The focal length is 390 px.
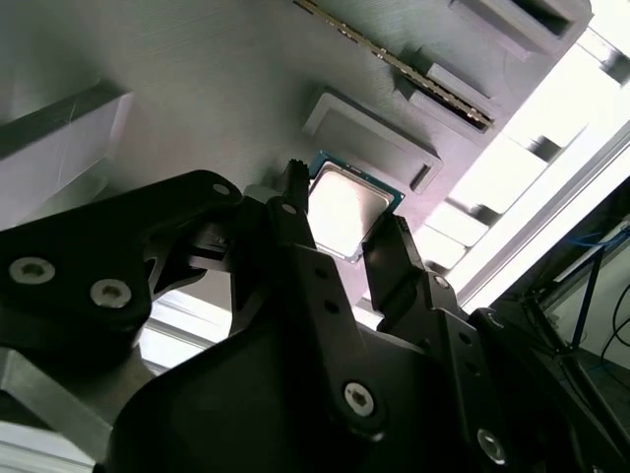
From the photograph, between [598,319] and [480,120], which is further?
[598,319]

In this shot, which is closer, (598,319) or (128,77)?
(128,77)

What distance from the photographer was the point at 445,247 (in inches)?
8.17

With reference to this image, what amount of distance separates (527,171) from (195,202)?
157 mm

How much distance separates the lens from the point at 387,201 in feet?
0.487

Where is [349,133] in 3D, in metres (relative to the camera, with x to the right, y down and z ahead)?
(0.014, -0.041, 0.157)

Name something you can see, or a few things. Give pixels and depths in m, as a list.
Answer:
- cpu (347, 208): 0.149 m

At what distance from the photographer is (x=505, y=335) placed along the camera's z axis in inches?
4.23

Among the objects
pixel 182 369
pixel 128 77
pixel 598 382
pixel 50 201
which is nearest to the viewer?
pixel 182 369

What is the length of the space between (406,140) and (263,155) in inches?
2.44

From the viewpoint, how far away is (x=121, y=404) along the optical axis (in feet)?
0.199

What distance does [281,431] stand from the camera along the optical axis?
6.1 centimetres

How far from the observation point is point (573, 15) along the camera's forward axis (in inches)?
4.81

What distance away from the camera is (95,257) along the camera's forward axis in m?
0.071

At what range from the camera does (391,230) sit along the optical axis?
14.8 cm

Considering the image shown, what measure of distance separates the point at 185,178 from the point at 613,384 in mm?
1844

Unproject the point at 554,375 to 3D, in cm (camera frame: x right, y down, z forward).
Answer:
(6.1, 3.6, 9.8)

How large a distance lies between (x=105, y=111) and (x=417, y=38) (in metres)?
0.123
